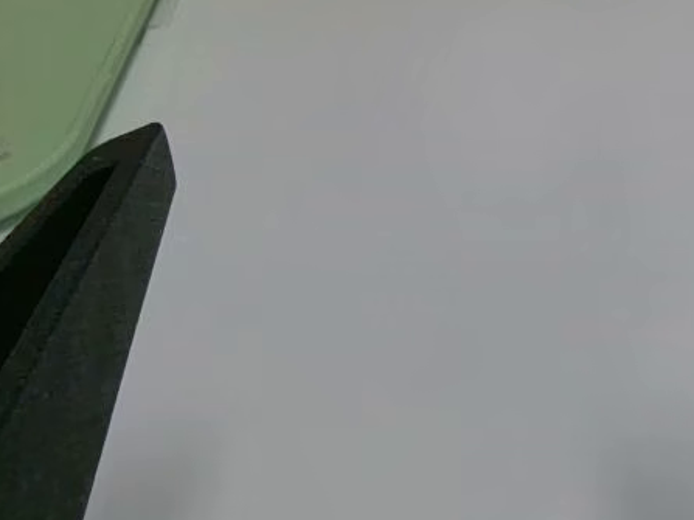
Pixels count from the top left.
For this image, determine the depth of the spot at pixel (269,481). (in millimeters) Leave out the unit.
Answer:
216
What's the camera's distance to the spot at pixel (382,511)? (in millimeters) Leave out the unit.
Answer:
208
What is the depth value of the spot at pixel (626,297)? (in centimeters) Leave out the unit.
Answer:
23.9
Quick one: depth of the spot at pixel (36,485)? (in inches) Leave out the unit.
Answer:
3.2
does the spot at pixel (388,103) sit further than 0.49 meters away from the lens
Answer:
no
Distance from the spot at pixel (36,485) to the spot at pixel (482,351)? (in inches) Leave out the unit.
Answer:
6.3
